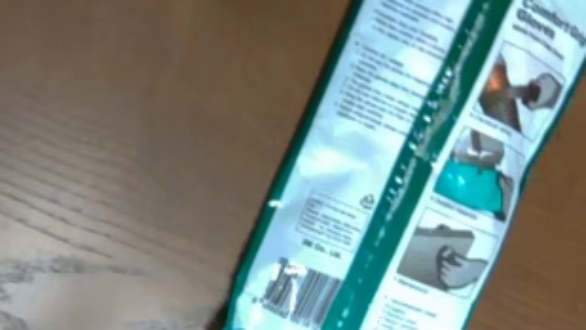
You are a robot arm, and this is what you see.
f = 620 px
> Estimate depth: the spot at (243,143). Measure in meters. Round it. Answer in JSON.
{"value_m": 0.32}
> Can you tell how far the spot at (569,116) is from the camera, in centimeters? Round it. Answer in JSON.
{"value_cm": 36}
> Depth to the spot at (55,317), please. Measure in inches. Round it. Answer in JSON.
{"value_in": 12}
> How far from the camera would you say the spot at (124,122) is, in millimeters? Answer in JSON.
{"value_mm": 307}
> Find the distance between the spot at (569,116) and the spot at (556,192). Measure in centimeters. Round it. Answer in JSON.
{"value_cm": 4}
